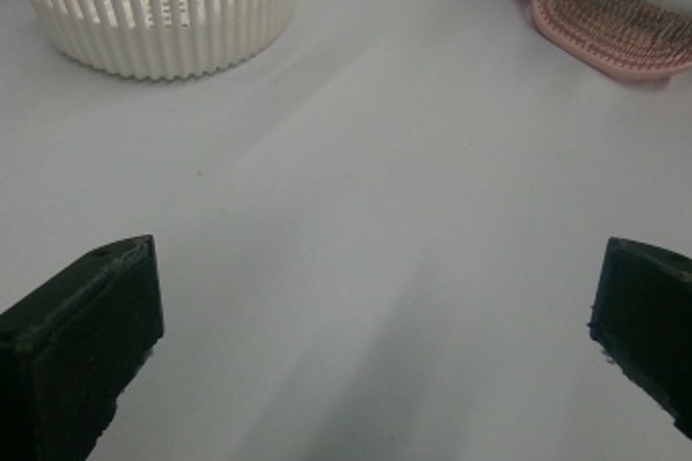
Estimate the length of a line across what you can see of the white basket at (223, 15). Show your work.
Actual span ≈ 12.0 cm
Edges: (47, 28), (284, 28)
Apparent span = 284 - 47 = 237 px
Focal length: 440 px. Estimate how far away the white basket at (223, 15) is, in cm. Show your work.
Distance = focal length · actual span / apparent span = 440 · 12.0 / 237 = 22.3 cm
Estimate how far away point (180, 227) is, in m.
0.18
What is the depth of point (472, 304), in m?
0.18
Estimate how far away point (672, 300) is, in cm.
7.2
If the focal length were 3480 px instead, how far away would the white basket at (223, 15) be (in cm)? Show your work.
Distance = focal length · actual span / apparent span = 3480 · 12.0 / 237 = 176.2 cm
